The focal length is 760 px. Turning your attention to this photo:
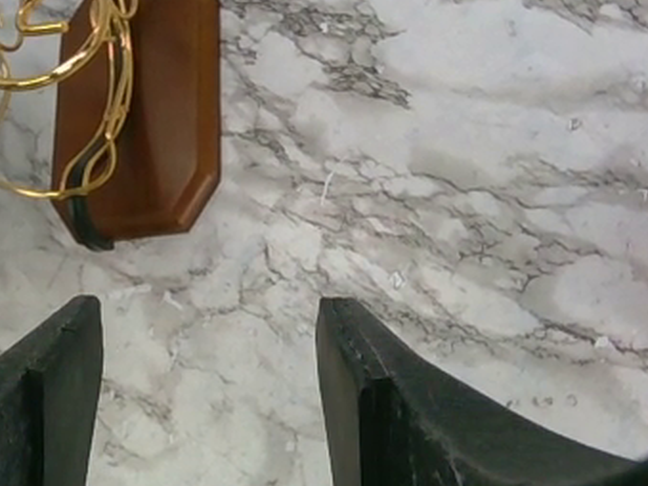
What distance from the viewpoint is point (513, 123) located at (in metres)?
0.486

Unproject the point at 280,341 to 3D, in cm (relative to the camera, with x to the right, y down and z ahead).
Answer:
(-2.9, 6.4, 49.2)

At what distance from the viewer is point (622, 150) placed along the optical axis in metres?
0.465

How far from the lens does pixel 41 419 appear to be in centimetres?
9.6

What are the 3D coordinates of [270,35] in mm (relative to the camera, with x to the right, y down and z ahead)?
(-40, -153, 550)

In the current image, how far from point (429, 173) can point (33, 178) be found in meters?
0.309

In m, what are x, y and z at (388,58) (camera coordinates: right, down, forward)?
(0.044, -0.127, 0.520)

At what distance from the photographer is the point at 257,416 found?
0.484 meters

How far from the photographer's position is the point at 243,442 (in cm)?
48.2

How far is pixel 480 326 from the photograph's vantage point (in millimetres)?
462

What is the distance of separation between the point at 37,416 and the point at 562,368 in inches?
15.48

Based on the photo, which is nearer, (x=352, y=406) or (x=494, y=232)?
(x=352, y=406)

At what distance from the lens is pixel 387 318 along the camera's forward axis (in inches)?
18.79

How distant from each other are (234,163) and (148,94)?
85mm

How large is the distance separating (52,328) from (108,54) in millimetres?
484

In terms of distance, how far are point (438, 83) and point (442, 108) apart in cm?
1.8

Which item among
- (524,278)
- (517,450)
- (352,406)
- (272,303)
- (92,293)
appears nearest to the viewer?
(517,450)

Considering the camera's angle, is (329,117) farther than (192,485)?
Yes

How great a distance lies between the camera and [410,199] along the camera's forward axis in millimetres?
492

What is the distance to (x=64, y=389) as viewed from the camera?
0.358 ft

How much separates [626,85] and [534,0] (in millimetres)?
82

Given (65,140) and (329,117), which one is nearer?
(329,117)

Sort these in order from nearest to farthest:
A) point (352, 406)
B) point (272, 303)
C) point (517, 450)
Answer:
point (517, 450), point (352, 406), point (272, 303)
